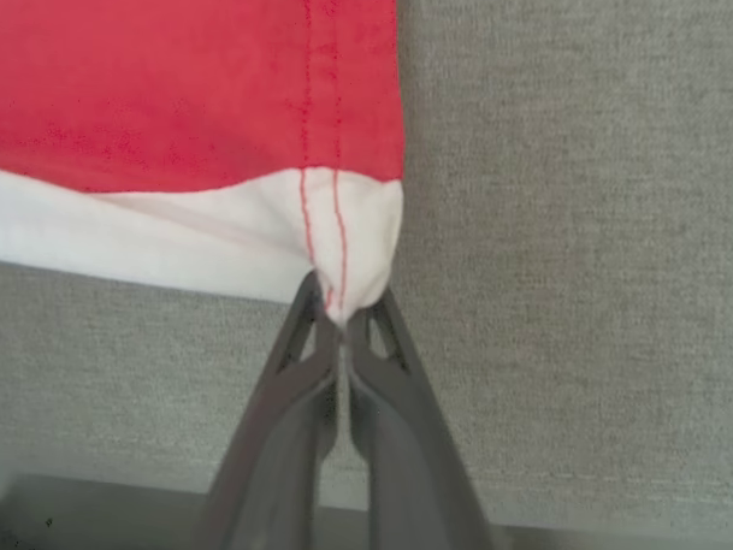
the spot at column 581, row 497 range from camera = 15.2 cm.
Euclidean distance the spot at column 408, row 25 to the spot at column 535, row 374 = 9.6 cm.
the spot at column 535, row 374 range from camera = 15.0 cm.
